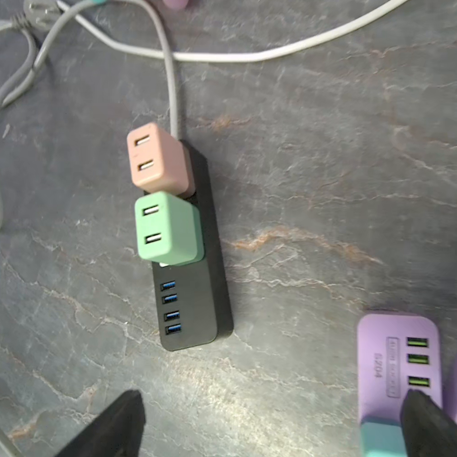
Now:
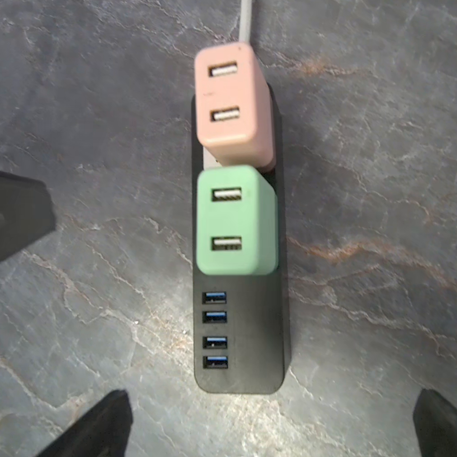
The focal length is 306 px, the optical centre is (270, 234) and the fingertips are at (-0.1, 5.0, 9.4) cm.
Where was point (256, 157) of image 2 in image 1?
[173, 186]
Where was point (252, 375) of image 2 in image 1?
[198, 332]
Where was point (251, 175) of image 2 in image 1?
[163, 196]
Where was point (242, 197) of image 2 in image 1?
[159, 210]
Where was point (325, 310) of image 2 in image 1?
[252, 284]
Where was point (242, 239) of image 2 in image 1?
[161, 234]
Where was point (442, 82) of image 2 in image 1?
[306, 113]
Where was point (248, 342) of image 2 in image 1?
[193, 310]
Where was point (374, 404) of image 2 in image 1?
[294, 344]
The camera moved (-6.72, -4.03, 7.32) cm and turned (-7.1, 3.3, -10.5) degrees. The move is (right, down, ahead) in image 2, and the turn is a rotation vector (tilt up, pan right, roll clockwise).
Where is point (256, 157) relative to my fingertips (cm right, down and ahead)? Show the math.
Same point in image 1: (173, 186)
Lens distortion: small
Corrected for the turn = (173, 186) rotated by (7.1, -3.3, 10.5) degrees = (164, 125)
Parallax in x = 164 - 256 = -92 px
Pixels from centre = 164 - 270 = -106 px
Depth = (focal length × move right - pixels from centre × move ahead) / parallax = (306 × (-6.72) - (-106) × 7.32) / (-92) = (-2056.32 - (-775.92)) / (-92) = -1280.4 / (-92) = 13.9 cm
Right of the camera ≈ -0.6 cm
Down from the camera ≈ -3.3 cm
From the fingertips = (right, down, depth) - fingertips = (-0.6, -3.3, 13.9) - (-0.1, 5.0, 9.4) = (-0.5, -8.3, 4.5) cm
If I closed now, would that point be between the fingertips? no
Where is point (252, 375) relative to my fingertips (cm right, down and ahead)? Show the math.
Same point in image 1: (198, 332)
Lens distortion: small
Corrected for the turn = (198, 332) rotated by (7.1, -3.3, 10.5) degrees = (168, 277)
Parallax in y = 277 - 375 = -98 px
Pixels from centre = 277 - 234 = 43 px
Depth = (focal length × move down - pixels from centre × move ahead) / parallax = (306 × (-4.03) - 43 × 7.32) / (-98) = (-1233.18 - 314.76) / (-98) = -1547.94 / (-98) = 15.8 cm
Right of the camera ≈ -0.9 cm
Down from the camera ≈ 6.8 cm
From the fingertips = (right, down, depth) - fingertips = (-0.9, 6.8, 15.8) - (-0.1, 5.0, 9.4) = (-0.8, 1.8, 6.4) cm
If I closed now, would that point be between the fingertips? no
